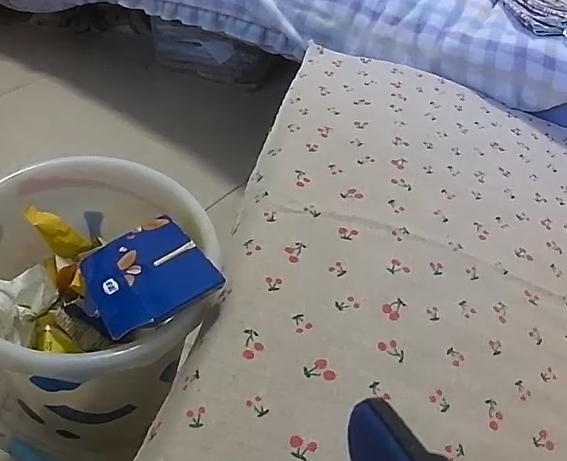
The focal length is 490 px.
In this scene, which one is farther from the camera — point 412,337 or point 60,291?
point 60,291

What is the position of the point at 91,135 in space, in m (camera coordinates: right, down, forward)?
(-0.365, -0.190, 0.887)

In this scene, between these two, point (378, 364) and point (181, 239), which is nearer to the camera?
point (378, 364)

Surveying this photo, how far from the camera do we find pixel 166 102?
1.014 metres

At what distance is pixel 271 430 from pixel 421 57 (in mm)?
520

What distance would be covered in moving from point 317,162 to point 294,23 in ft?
1.234

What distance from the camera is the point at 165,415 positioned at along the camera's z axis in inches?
9.18

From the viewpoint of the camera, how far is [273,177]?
1.243ft

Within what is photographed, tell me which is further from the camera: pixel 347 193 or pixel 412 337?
pixel 347 193

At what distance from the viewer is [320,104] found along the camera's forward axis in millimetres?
475

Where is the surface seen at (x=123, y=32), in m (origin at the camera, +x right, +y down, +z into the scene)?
(-0.407, -0.552, 1.216)

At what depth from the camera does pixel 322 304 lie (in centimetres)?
29.0

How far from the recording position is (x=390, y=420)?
100 mm

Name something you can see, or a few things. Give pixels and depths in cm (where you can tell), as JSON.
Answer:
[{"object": "cherry-print table", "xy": [442, 323], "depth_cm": 29.4}, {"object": "blue carton", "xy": [148, 287], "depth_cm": 27.2}, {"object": "white trash bin", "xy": [36, 379]}]

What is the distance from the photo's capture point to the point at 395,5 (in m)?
0.613

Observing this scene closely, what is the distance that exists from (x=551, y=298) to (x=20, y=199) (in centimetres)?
41.7

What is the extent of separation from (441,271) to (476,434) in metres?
0.117

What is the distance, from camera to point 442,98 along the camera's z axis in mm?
527
